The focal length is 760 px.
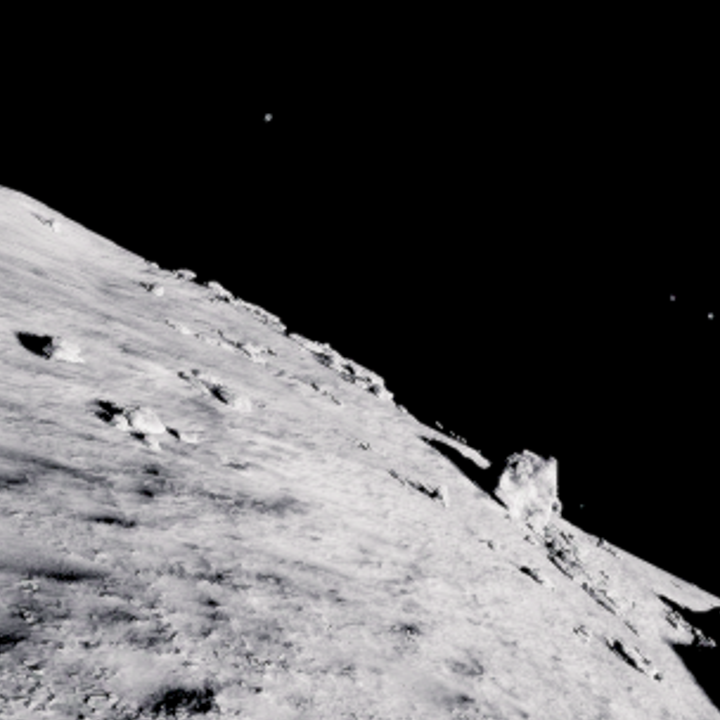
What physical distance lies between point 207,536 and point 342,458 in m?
13.1

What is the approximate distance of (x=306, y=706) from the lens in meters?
5.38

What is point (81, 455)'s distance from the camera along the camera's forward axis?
435 inches

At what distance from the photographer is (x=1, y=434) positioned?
1030 centimetres

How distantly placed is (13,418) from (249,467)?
564cm

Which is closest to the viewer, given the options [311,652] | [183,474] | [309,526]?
[311,652]

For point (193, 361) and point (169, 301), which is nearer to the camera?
point (193, 361)

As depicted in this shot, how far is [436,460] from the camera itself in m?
32.2

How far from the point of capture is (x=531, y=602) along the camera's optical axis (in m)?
19.4

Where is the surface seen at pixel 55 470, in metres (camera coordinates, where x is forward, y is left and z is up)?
(9.77, 3.74, -1.46)

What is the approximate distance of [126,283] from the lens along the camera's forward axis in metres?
36.4

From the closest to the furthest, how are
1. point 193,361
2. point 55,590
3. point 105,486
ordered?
point 55,590 < point 105,486 < point 193,361

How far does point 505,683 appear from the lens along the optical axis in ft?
31.4

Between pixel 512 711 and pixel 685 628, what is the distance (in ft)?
99.0

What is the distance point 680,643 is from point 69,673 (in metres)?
31.5

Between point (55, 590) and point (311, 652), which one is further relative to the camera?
point (311, 652)

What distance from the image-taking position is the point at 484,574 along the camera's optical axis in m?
19.1

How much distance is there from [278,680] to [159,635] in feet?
3.12

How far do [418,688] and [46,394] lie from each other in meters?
9.14

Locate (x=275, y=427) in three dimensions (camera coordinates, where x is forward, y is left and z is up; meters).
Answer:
(21.80, 2.29, -2.09)

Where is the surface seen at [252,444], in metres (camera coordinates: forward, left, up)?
(18.27, 2.48, -2.15)

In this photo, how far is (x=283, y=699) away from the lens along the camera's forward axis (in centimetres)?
529
